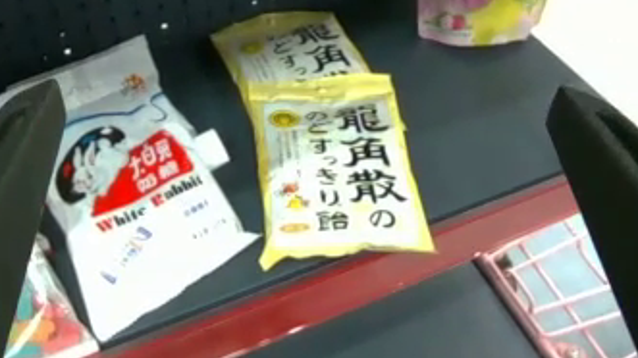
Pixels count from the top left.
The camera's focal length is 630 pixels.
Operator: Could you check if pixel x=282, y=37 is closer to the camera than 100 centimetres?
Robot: Yes.
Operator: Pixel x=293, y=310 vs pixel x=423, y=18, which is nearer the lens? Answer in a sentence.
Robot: In the comparison between pixel x=293, y=310 and pixel x=423, y=18, the closer to the camera is pixel x=293, y=310.
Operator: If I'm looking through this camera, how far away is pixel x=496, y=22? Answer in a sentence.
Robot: The range from the camera to pixel x=496, y=22 is 64.5 centimetres.
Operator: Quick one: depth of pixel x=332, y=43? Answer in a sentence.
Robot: Seen from the camera, pixel x=332, y=43 lies at a depth of 62.5 centimetres.
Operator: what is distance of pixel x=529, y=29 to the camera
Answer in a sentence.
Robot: The camera is separated from pixel x=529, y=29 by 66.6 centimetres.
